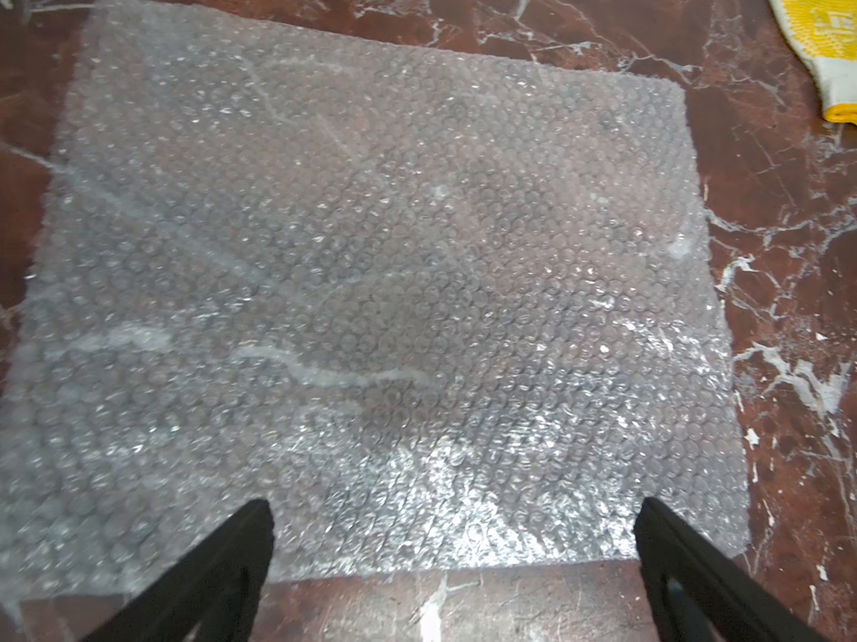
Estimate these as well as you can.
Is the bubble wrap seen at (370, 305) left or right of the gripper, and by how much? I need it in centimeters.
5 cm to the left
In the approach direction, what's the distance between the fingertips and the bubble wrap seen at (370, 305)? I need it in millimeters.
~134 mm
